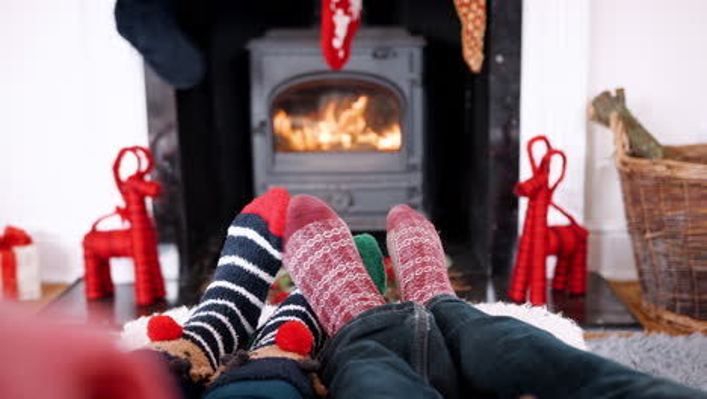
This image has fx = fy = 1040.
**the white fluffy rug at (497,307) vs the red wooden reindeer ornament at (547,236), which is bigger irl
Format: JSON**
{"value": "white fluffy rug"}

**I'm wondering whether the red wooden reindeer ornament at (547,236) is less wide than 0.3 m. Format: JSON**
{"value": true}

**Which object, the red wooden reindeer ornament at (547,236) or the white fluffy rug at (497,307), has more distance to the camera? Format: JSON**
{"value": "red wooden reindeer ornament"}

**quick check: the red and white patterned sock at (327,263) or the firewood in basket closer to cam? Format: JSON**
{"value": "red and white patterned sock"}

